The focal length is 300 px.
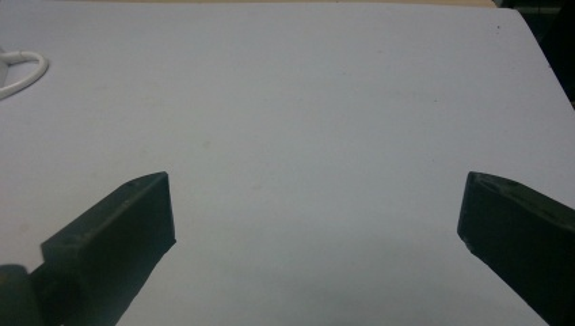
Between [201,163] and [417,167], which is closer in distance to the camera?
[417,167]

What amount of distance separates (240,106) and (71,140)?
0.471ft

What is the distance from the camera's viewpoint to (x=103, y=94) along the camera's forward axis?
294 millimetres

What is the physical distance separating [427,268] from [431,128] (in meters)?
0.11

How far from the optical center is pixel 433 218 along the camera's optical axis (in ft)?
0.53

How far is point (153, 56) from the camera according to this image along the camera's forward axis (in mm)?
345

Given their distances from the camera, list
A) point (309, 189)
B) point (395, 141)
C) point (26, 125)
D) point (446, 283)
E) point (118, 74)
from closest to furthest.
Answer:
point (446, 283)
point (309, 189)
point (395, 141)
point (26, 125)
point (118, 74)

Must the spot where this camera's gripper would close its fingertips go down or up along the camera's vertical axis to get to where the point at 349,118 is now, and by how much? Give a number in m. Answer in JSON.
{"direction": "up", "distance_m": 0.040}

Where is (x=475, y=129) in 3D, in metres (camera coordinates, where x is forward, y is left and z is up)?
(0.207, -0.133, 0.023)

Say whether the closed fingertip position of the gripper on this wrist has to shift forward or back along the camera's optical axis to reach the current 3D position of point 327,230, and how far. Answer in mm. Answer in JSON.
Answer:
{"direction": "forward", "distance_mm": 51}

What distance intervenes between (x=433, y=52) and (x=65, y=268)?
12.70 inches

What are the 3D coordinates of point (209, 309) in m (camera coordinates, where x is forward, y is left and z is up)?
(0.140, 0.037, -0.070)

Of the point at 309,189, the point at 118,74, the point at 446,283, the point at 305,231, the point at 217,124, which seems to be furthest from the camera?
the point at 118,74

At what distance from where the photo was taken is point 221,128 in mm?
236

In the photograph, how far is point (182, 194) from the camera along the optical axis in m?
0.19

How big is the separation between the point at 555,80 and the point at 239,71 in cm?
27.3

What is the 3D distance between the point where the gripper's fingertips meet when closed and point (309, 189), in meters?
0.07

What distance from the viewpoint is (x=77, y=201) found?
19.5cm

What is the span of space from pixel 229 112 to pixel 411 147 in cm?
14.6

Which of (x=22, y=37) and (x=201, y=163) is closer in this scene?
(x=201, y=163)

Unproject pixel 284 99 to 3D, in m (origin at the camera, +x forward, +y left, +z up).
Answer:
(0.255, 0.002, 0.054)

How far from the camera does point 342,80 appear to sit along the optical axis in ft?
0.88

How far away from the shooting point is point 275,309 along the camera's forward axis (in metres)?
0.14

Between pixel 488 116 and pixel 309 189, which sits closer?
pixel 309 189

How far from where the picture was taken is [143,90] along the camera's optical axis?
0.957ft

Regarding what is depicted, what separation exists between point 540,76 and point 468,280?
0.21 metres

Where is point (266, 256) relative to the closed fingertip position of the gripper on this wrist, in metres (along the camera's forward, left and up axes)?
(0.044, 0.020, -0.043)
